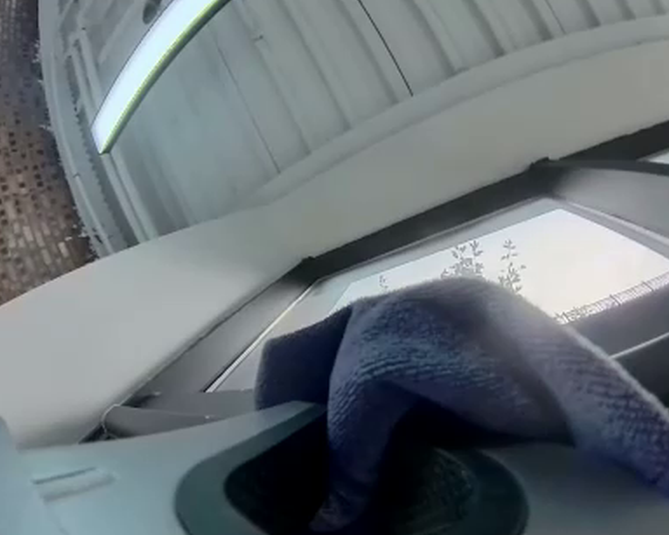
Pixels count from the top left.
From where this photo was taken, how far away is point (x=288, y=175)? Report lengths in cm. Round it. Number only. 113
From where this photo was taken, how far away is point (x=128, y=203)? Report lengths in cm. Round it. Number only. 142
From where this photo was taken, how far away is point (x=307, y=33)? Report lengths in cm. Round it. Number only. 101
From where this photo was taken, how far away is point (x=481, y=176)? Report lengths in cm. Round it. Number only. 79
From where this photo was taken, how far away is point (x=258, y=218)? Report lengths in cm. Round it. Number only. 98
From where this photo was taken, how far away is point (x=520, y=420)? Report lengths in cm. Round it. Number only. 6
